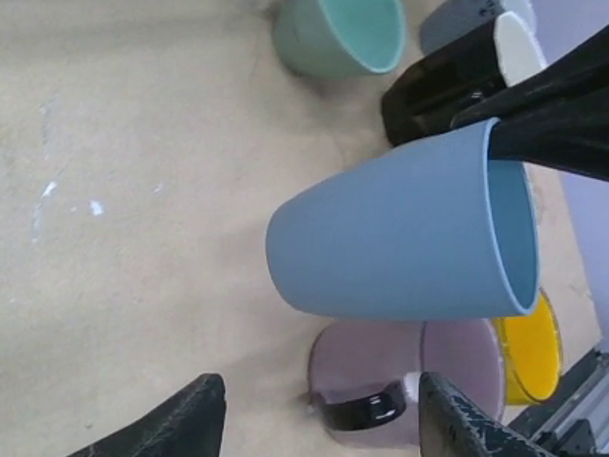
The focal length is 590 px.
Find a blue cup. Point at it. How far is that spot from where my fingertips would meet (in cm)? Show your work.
Where the fingertips would meet: pixel (320, 385), depth ≈ 14.8 cm
Blue cup: pixel (417, 235), depth ≈ 21.6 cm
Forward = object depth - fingertip depth = 21.6 - 14.8 = 6.8 cm
Right of the fingertips ≈ 3.2 cm
Down from the fingertips ≈ -4.3 cm
Straight-line distance = sqrt(forward^2 + right^2 + down^2) = sqrt(6.8^2 + 3.2^2 + (-4.3)^2) = 8.7 cm
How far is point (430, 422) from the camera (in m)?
0.131
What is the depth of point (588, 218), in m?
0.779
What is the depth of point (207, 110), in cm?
33.8
